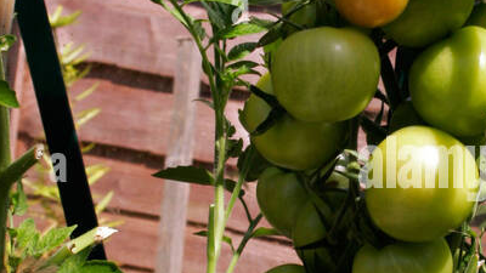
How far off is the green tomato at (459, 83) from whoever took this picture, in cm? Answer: 85.3 cm
